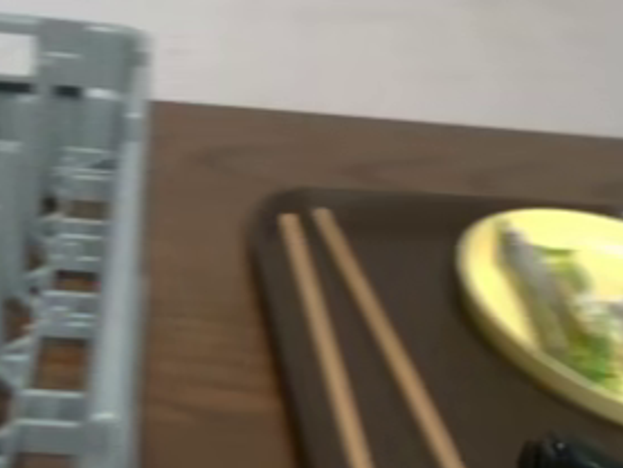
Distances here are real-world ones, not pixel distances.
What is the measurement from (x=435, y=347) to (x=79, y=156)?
24.8cm

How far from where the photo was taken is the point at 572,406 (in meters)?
0.375

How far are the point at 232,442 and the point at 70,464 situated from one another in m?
0.070

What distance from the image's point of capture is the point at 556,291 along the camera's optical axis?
0.421 m

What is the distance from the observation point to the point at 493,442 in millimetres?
343

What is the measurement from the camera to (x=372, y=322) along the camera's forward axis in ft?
1.295

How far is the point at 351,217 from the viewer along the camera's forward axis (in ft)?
1.575

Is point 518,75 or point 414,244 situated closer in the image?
point 414,244

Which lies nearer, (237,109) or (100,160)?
(100,160)

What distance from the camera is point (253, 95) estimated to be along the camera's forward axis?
608 mm

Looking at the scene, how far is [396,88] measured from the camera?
62.9 cm

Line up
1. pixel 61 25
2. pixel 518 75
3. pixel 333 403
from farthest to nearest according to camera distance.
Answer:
pixel 518 75 → pixel 61 25 → pixel 333 403

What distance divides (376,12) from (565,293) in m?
0.277

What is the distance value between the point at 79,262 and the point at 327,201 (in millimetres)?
178

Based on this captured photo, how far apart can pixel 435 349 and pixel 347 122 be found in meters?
0.283

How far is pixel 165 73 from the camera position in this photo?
22.91 inches

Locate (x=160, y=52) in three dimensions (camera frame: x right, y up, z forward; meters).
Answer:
(-0.121, 0.145, 0.572)

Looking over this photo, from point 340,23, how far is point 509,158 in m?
0.173

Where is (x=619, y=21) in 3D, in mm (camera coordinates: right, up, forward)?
(242, 171, 632)

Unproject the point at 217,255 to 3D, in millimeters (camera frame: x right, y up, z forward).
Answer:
(-56, -12, 427)

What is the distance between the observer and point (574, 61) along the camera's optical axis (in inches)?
25.41

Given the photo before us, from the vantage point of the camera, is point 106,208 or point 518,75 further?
point 518,75

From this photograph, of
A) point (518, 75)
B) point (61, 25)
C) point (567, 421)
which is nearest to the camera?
point (567, 421)
